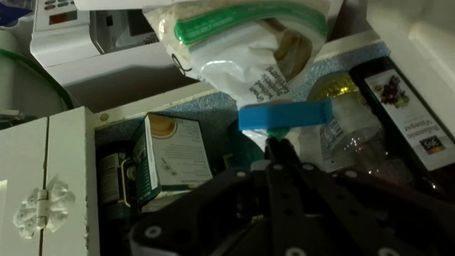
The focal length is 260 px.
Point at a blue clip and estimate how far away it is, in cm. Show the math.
Position in the image: (284, 115)
Edges: (238, 120), (331, 111)
Size in pixels = sqrt((331 - 238)^2 + (120 - 111)^2) = 93 px
Actual size ≈ 5.4 cm
Depth = focal length * actual size / size in pixels = 260 * 5.4 / 93 = 15.1 cm
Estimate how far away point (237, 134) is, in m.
0.423
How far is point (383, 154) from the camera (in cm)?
34.2
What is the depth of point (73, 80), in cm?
39.2
